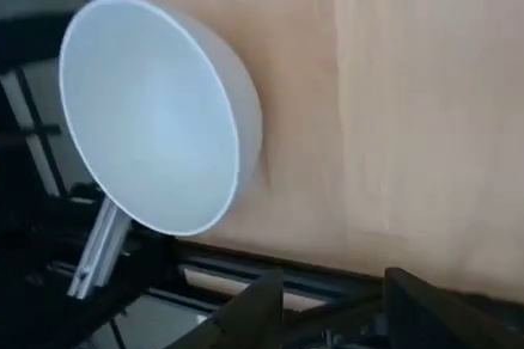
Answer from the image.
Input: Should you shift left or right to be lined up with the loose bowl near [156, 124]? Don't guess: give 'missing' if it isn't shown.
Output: Confirmed: left.
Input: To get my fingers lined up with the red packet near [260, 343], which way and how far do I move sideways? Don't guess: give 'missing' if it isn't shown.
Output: missing
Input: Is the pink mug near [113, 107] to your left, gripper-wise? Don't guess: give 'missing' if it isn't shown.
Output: missing
